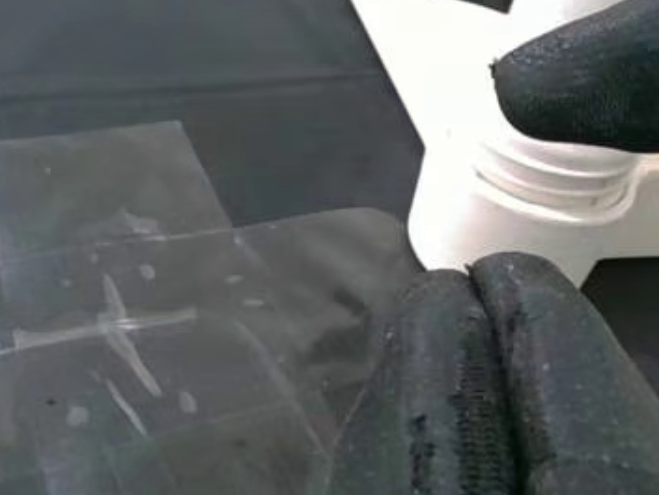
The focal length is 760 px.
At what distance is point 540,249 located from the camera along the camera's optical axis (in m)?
0.169

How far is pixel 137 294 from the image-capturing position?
0.594ft

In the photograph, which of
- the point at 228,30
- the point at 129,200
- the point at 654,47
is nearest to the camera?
the point at 654,47

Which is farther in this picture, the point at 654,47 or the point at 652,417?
the point at 654,47

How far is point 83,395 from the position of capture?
0.157 m

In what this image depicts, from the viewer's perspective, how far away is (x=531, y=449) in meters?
0.061

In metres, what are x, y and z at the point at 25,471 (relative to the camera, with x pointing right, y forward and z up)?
(-0.052, 0.142, -0.039)

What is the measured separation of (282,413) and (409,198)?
0.084m

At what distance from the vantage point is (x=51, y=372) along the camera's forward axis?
0.526 ft

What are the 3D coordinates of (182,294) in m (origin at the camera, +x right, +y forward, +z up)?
(-0.033, 0.183, -0.011)

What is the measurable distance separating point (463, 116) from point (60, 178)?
0.108 meters

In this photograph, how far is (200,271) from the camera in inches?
7.45

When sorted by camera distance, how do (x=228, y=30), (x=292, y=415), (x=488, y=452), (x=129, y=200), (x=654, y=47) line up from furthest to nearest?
(x=228, y=30)
(x=129, y=200)
(x=292, y=415)
(x=654, y=47)
(x=488, y=452)

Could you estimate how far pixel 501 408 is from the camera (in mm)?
66

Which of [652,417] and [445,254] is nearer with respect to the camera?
[652,417]

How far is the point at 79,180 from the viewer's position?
0.686ft

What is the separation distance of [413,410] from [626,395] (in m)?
0.019

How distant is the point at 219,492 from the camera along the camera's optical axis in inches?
5.70

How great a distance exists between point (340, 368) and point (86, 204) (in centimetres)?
8.0

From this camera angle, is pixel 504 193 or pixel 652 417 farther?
pixel 504 193

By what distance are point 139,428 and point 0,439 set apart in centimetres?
2.3

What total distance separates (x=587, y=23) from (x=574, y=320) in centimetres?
6.4

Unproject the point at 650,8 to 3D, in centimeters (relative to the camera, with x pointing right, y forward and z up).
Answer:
(5.0, 11.1, 3.7)
